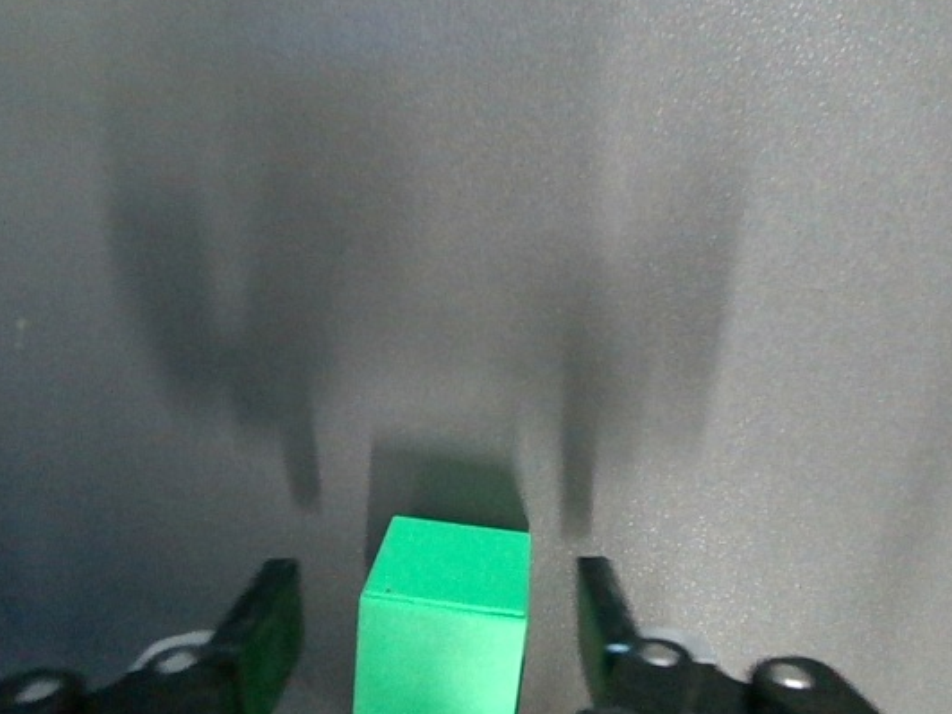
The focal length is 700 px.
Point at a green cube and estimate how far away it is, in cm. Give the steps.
Position in the image: (443, 618)
Edge pixels: (359, 624), (524, 645)
Size in the image = √((524 - 359)² + (645 - 624)²) = 166 px
True size ≈ 3.4 cm
Depth = focal length · true size / size in the image = 700 · 3.4 / 166 = 14.3 cm
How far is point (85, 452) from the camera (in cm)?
18.4
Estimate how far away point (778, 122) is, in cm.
14.2
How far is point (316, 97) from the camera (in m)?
0.154
